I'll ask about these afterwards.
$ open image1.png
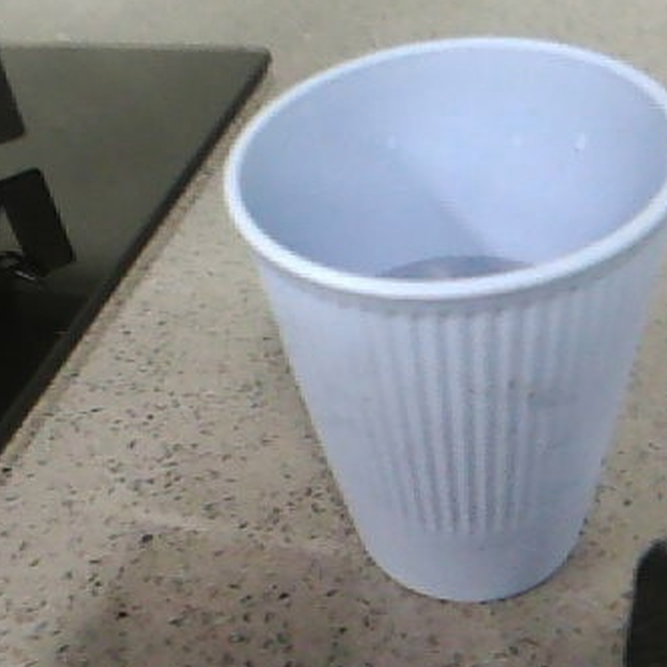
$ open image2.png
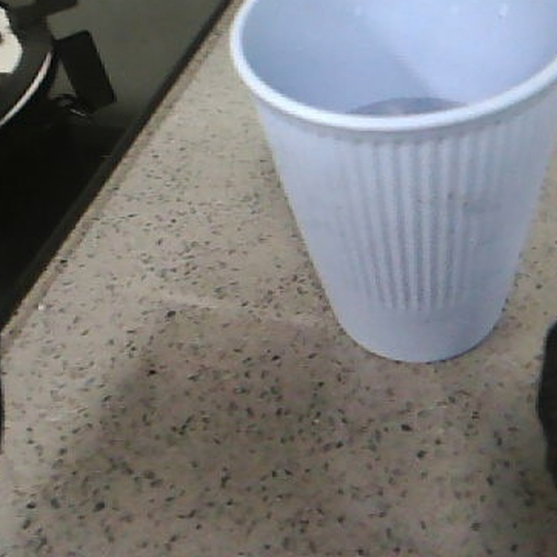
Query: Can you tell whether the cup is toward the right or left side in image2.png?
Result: right
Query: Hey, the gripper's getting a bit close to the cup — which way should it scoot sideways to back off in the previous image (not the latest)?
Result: left
